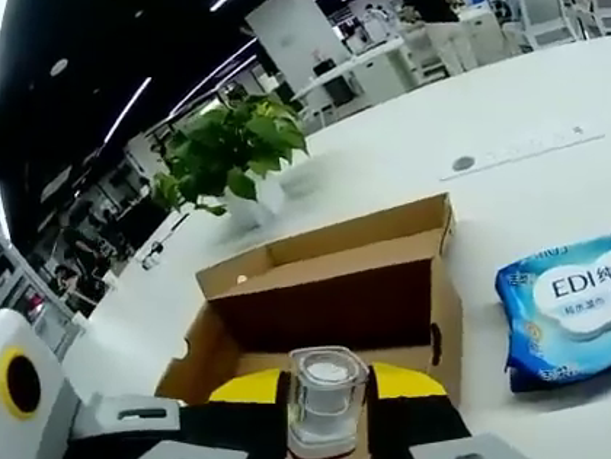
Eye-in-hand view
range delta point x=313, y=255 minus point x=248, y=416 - 14.9 in
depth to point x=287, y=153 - 27.7 in
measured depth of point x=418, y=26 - 86.9 in
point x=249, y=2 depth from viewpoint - 163.9 in
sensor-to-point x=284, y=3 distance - 168.6 in
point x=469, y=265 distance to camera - 11.5 in
